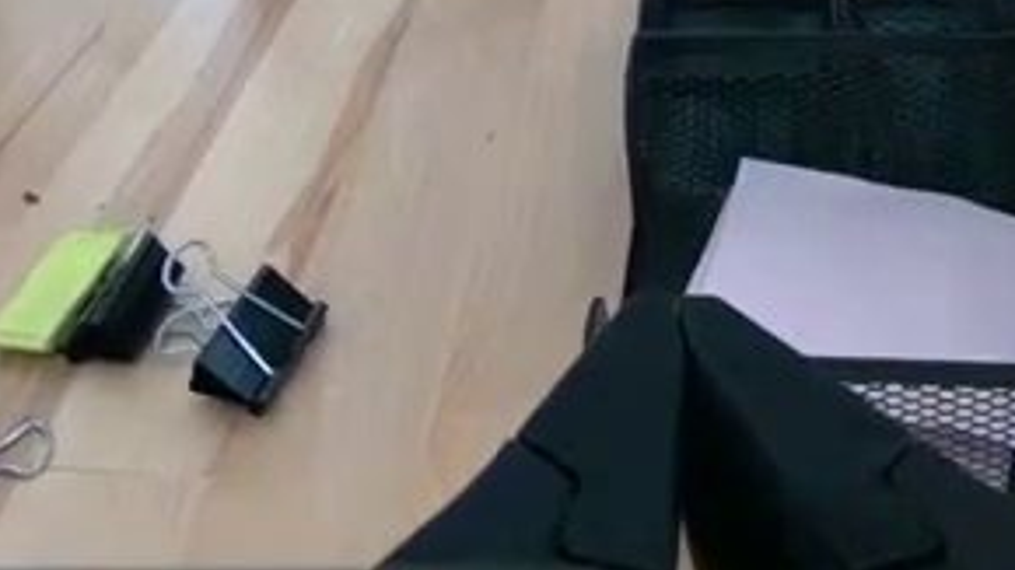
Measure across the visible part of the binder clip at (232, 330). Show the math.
Real size ~ 3.3 cm
Edges: (209, 394), (256, 269)
Apparent size = sqrt((256 - 209)**2 + (394 - 269)**2) = 134 px
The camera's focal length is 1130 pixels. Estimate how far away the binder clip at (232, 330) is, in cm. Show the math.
Distance from the camera = focal length * real size / apparent size = 1130 * 3.3 / 134 = 27.8 cm
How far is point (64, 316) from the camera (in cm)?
29.5
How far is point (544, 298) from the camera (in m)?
0.291
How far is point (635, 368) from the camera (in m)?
0.085
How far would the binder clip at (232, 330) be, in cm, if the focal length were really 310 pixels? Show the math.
Distance from the camera = focal length * real size / apparent size = 310 * 3.3 / 134 = 7.6 cm
